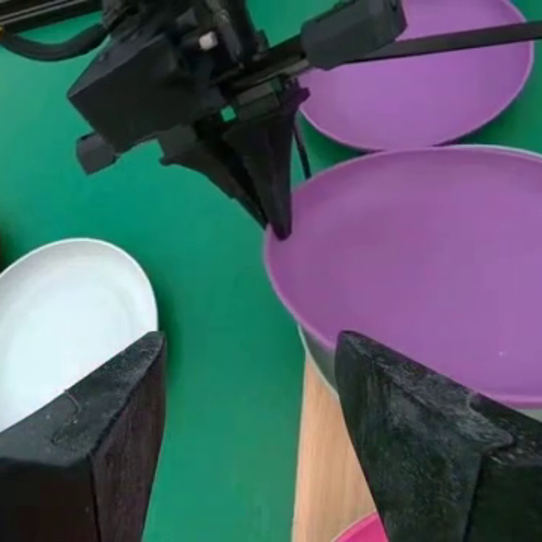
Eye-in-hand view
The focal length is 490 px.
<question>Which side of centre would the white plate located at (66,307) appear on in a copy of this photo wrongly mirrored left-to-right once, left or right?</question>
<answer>right</answer>
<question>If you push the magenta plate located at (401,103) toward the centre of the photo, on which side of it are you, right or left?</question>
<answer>right</answer>
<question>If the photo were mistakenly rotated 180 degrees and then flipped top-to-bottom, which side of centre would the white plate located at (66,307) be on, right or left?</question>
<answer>right</answer>
